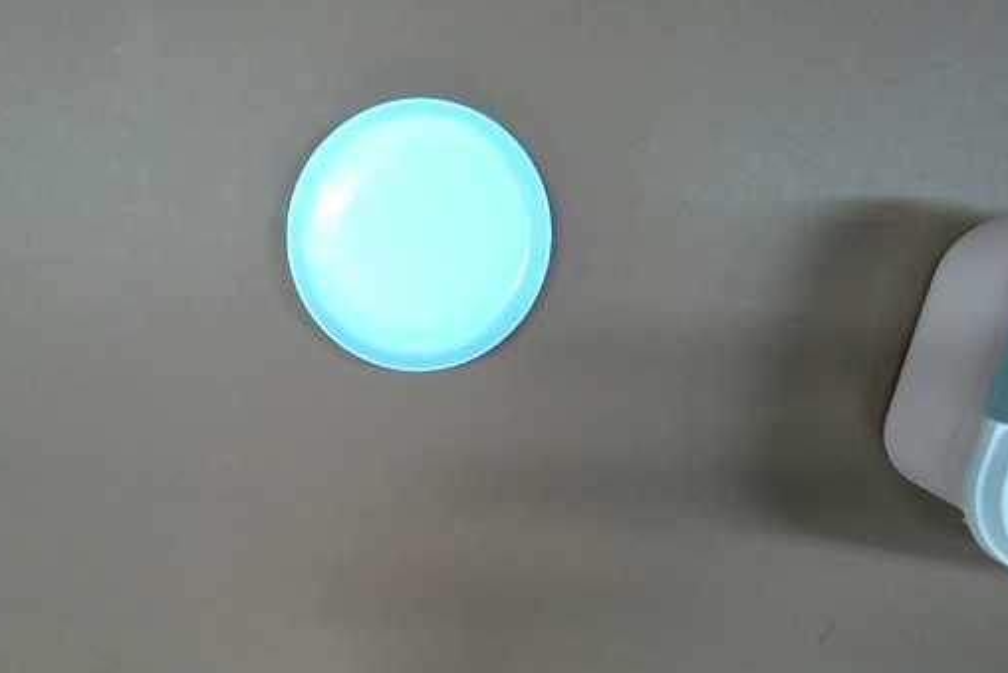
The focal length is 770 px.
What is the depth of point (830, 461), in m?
0.591
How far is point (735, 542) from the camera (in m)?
0.609
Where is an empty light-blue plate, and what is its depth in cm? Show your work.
Pixel: (417, 235)
Opposite edges: (323, 140), (513, 329)
Apparent size = sqrt((513 - 323)**2 + (329 - 140)**2) = 268 px
Physical size ~ 18.6 cm
Distance = focal length * physical size / apparent size = 770 * 18.6 / 268 = 53.4 cm
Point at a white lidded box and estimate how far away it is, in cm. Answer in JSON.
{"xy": [963, 388], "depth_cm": 48.3}
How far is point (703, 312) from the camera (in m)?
0.565
